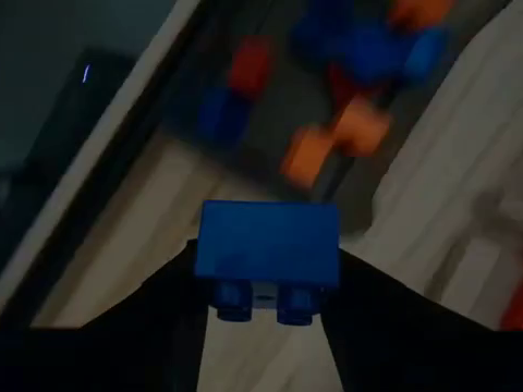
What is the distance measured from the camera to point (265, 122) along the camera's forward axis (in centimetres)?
27.1

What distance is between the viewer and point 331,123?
0.264 metres

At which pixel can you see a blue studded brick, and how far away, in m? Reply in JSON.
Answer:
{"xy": [267, 253], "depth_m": 0.081}

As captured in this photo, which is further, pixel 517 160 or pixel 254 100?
pixel 517 160

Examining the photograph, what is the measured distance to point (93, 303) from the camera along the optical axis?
272mm

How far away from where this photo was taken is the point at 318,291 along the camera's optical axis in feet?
0.266

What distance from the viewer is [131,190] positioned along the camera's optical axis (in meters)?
0.270

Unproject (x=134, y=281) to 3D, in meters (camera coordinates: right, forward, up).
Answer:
(-0.101, 0.273, -0.068)

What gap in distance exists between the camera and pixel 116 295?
27.2 cm

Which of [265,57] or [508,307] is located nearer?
[265,57]

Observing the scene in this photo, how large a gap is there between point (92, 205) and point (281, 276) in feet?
0.742

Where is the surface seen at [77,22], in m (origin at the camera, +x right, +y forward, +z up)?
(-0.558, 1.027, 0.528)

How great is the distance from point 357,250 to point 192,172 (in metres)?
0.143

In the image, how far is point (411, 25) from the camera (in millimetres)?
250

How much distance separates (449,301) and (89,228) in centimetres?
28.1

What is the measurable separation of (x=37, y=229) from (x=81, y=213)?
3.8cm

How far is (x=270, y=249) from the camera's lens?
0.081m

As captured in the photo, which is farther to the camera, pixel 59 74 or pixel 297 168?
pixel 59 74
